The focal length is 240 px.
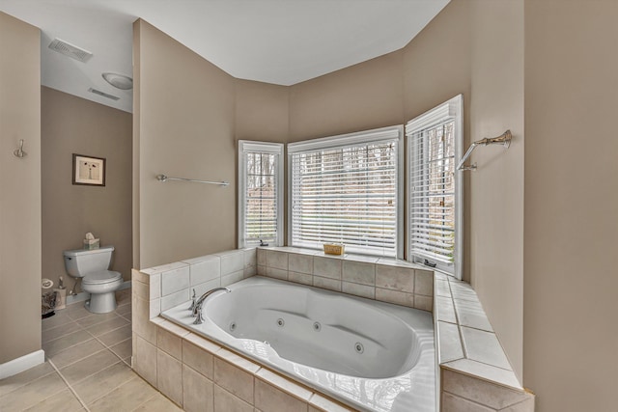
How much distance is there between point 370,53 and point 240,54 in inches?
47.8

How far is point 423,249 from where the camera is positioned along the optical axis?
6.36ft

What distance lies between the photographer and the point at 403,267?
1.87 metres

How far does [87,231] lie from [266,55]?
121 inches

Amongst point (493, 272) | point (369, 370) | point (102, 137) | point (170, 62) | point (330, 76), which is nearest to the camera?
point (493, 272)

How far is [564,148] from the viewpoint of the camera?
0.64m

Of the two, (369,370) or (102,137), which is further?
(102,137)

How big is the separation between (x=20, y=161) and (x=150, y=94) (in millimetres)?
1037

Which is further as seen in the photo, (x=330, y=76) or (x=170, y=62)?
(x=330, y=76)

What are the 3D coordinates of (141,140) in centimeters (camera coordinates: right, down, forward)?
(-127, -50, 180)

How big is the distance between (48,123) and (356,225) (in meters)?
3.63

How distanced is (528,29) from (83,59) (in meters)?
3.24

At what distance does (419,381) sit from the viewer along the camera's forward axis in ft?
3.61

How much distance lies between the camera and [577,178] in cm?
62

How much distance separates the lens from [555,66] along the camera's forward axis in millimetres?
649

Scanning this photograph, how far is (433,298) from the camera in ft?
5.67

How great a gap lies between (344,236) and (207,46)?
7.20 feet

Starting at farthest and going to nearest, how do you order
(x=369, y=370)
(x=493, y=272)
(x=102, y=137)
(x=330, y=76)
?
(x=102, y=137) → (x=330, y=76) → (x=369, y=370) → (x=493, y=272)

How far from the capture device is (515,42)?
79cm

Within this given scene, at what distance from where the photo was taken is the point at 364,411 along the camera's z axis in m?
0.96

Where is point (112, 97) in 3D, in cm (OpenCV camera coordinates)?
(-248, -137, 301)

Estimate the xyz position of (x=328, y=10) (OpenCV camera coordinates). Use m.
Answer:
(0.14, -1.42, 1.73)
